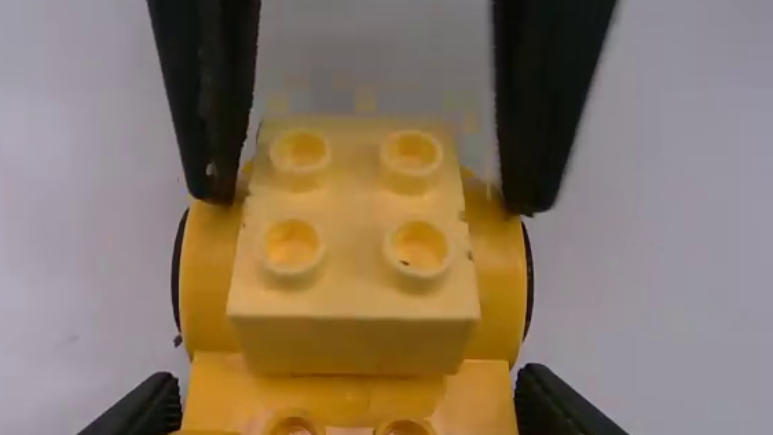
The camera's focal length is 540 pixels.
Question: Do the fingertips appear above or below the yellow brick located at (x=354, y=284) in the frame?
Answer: below

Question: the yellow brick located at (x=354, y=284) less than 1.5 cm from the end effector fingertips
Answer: no

